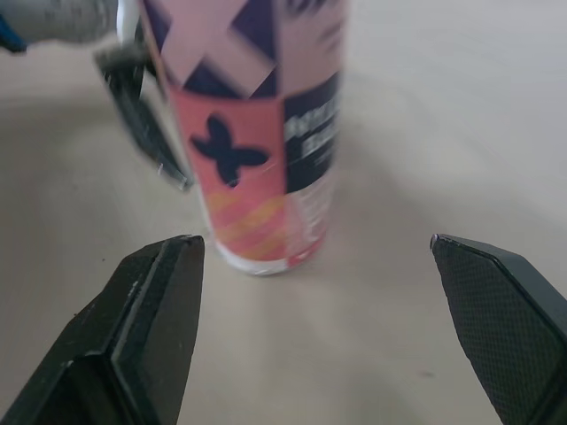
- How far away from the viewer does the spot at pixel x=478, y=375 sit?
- around 7.9 centimeters
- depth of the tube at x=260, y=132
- around 11.8 centimeters
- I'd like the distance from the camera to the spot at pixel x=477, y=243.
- around 8.6 centimeters
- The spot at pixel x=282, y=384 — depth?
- around 13.5 centimeters
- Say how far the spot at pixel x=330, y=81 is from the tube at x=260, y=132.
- around 2.9 centimeters
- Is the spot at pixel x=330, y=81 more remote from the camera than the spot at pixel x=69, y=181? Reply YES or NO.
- NO
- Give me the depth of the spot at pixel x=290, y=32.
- around 9.8 centimeters
